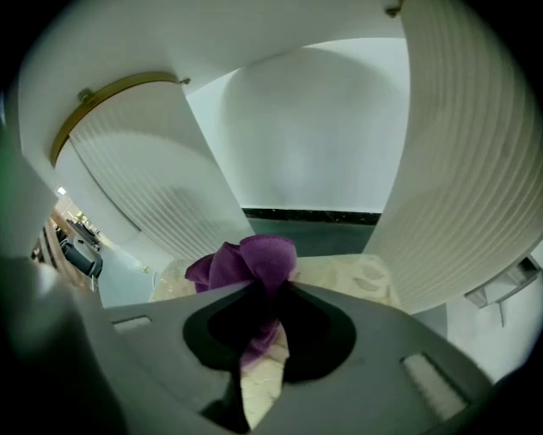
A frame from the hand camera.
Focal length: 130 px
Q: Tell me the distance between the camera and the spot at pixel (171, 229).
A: 236 mm.
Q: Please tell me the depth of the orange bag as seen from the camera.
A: This image doesn't seem to have an orange bag in it.
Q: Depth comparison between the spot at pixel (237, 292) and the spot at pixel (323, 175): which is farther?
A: It would be the spot at pixel (323, 175).
